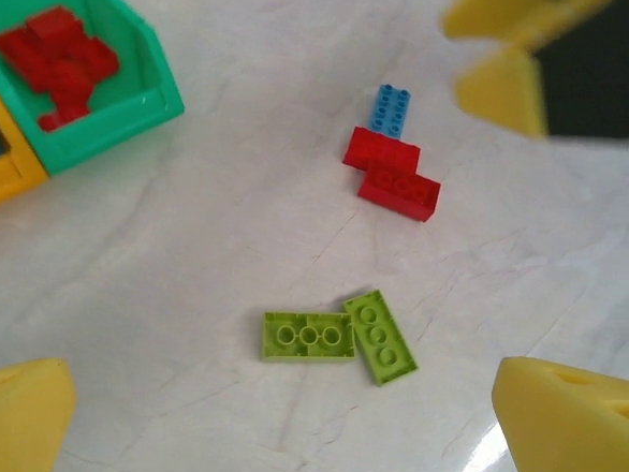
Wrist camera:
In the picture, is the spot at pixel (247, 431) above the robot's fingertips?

no

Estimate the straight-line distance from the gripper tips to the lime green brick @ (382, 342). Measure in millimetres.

roughly 230 mm

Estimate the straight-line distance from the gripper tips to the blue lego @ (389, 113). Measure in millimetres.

roughly 352 mm

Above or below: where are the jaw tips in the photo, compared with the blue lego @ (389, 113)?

below

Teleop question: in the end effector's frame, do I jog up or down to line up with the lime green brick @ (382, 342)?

down

